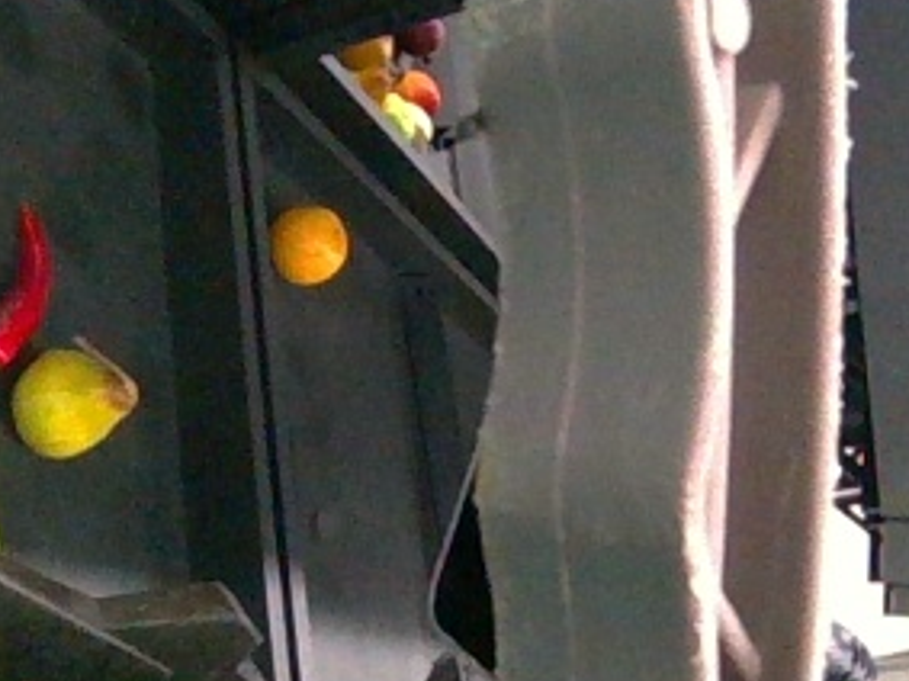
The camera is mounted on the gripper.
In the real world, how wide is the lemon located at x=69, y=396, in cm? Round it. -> Around 7 cm across.
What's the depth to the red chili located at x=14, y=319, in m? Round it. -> About 0.81 m.
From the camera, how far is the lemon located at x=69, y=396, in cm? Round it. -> The depth is 80 cm.
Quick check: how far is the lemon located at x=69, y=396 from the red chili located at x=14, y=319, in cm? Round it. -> Around 6 cm.
